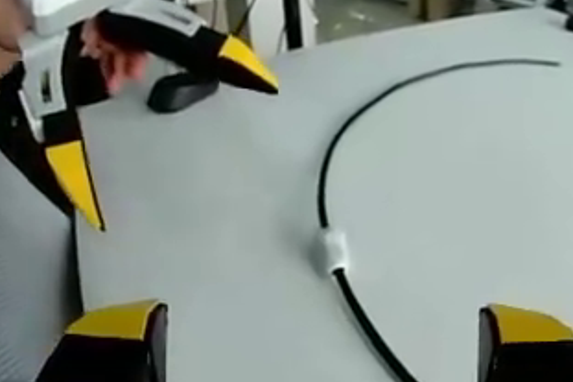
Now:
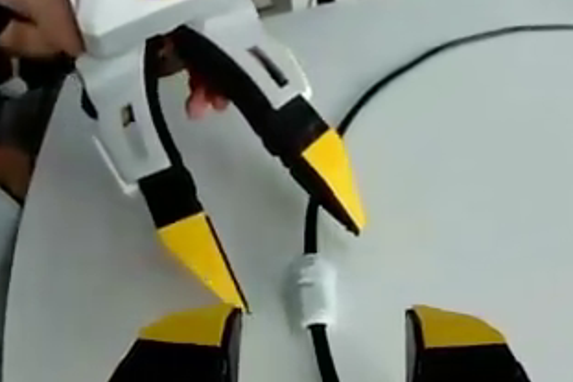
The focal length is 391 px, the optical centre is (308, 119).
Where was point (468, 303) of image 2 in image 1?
[432, 254]
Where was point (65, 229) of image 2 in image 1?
[123, 232]
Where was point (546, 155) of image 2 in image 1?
[480, 161]
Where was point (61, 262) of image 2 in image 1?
[127, 256]
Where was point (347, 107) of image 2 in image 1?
[330, 134]
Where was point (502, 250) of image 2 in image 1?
[450, 222]
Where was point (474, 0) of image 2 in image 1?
[424, 42]
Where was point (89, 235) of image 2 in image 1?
[147, 234]
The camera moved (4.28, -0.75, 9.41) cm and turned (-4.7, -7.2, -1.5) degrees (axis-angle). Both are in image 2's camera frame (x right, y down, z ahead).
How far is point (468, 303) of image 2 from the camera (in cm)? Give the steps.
In image 1: (432, 254)
Lens distortion: too large to triangulate
Depth ~ 15.4 cm
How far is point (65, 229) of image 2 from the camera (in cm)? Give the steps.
In image 1: (123, 232)
Lens distortion: too large to triangulate
Depth ~ 21.2 cm
